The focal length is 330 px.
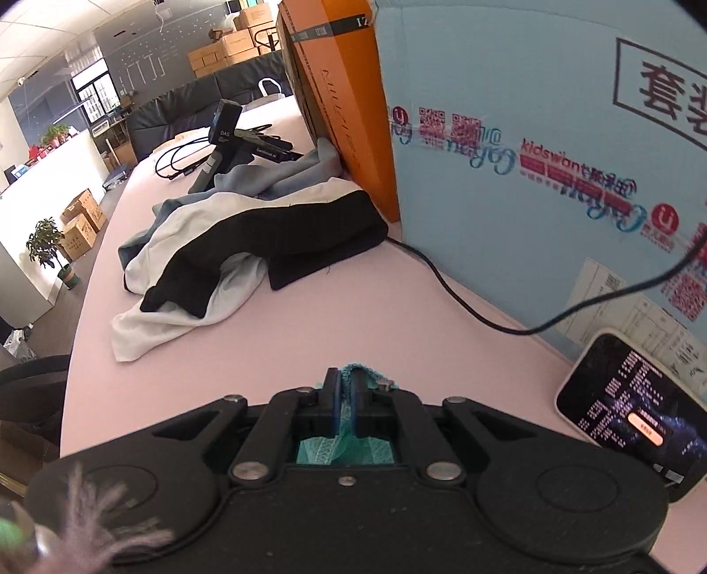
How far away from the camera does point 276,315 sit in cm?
31.1

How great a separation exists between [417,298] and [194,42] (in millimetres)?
6296

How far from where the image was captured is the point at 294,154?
511mm

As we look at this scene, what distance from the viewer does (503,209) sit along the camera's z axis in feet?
0.658

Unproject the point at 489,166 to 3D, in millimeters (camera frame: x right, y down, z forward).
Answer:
(94, -87, 189)

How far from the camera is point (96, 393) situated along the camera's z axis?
28.2cm

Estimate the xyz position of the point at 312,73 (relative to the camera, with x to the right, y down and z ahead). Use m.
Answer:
(-0.045, -0.294, 0.354)

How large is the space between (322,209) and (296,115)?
2.017ft

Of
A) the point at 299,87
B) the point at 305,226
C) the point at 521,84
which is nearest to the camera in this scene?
the point at 521,84

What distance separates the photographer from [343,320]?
292 mm

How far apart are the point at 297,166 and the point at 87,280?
8.124ft

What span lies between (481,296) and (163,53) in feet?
20.951

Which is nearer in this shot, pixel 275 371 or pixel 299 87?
pixel 275 371

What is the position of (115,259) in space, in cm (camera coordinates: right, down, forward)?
(-41.1, -6.9, 47.5)

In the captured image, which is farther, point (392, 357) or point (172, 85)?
point (172, 85)

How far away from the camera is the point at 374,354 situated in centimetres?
26.1

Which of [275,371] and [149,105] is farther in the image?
[149,105]

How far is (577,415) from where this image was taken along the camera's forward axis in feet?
0.584

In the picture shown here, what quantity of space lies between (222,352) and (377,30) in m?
0.306

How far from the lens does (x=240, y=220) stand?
328mm

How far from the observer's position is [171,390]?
0.271 meters

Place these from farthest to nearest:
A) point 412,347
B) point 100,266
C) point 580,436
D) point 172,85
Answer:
point 172,85 → point 100,266 → point 412,347 → point 580,436

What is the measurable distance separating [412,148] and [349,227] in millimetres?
119
